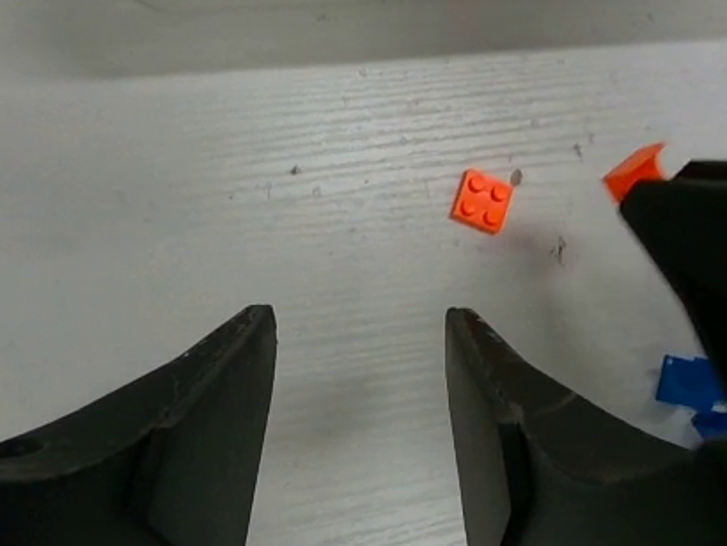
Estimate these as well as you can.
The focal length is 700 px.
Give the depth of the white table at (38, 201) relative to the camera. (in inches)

7.5 inches

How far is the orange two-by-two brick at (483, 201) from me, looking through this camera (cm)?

21.4 centimeters

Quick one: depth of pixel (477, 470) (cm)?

10.4 centimeters

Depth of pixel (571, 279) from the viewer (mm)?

221 millimeters

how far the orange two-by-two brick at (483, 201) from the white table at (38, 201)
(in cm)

12.8 centimeters

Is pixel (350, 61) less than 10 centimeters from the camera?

no

